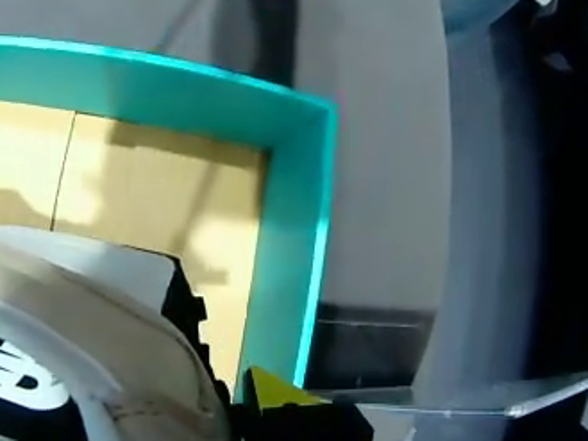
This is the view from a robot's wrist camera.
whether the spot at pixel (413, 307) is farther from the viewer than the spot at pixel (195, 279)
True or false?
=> True.
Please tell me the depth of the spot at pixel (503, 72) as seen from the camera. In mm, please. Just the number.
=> 1754
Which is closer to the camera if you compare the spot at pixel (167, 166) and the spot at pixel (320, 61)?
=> spot at pixel (167, 166)
